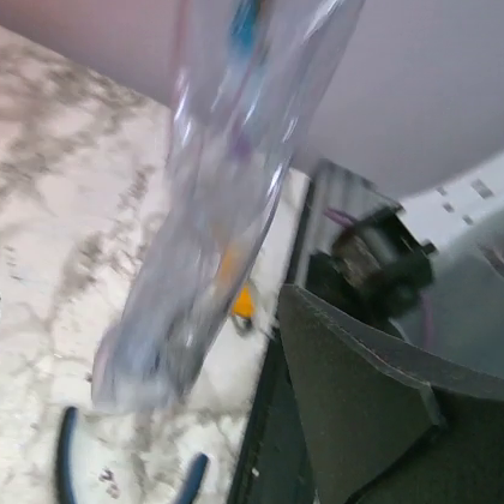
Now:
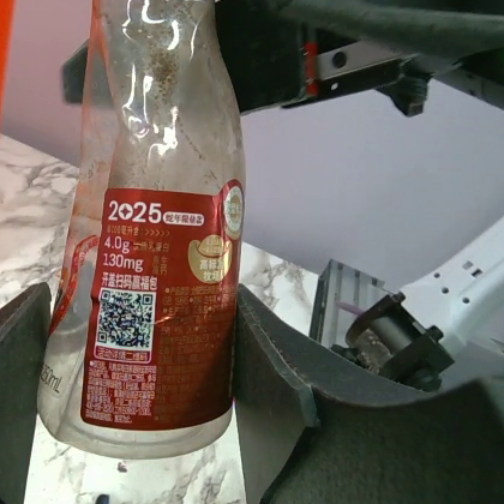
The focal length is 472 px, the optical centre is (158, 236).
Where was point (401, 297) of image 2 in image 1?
[399, 208]
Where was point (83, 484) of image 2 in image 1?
[52, 396]
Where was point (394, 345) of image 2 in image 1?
[381, 256]
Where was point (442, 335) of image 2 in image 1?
[436, 252]
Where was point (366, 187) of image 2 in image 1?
[369, 81]
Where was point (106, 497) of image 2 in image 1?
[74, 410]
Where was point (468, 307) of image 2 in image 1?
[469, 227]
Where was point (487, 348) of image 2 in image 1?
[471, 255]
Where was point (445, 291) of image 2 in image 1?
[448, 208]
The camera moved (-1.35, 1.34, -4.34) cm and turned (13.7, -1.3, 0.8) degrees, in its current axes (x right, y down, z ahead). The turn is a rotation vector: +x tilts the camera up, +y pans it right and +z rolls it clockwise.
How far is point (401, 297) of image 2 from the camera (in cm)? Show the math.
Match in image 1: (399, 208)
Lens distortion: small
Corrected for the turn = (399, 208) rotated by (-13.7, 1.3, -0.8) degrees = (417, 319)
Disparity in y = 319 - 297 = 22 px
Pixels from centre = 319 - 236 = 83 px
Depth = (focal length · move down - pixels from centre · move ahead) / disparity = (472 · 1.34 - 83 · (-4.34)) / 22 = (632.48 - (-360.22)) / 22 = 992.7 / 22 = 45.1 cm
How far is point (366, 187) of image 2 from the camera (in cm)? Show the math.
Match in image 1: (369, 81)
Lens distortion: small
Corrected for the turn = (369, 81) rotated by (-13.7, 1.3, -0.8) degrees = (370, 195)
Disparity in y = 195 - 187 = 8 px, too small to triangulate
Depth ≈ 71.3 cm
